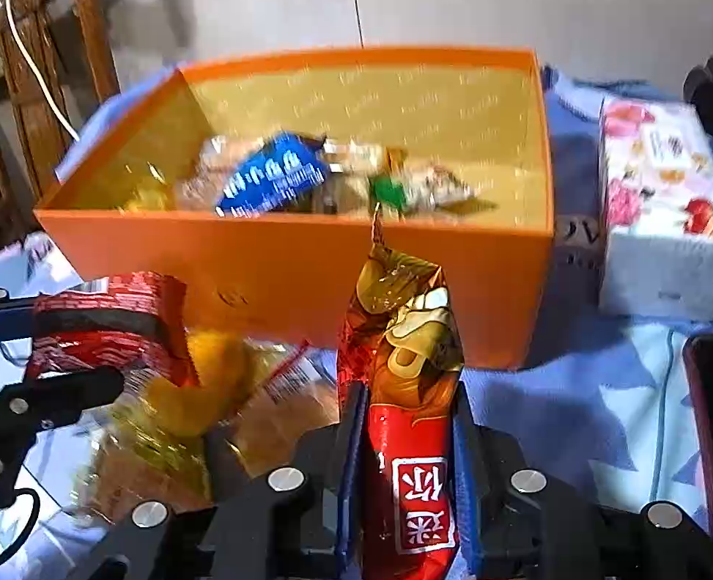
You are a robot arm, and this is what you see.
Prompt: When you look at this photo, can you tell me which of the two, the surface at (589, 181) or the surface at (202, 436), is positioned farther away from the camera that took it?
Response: surface at (589, 181)

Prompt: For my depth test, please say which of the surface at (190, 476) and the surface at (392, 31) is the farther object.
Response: surface at (392, 31)

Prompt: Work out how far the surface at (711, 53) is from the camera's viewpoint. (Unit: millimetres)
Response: 325

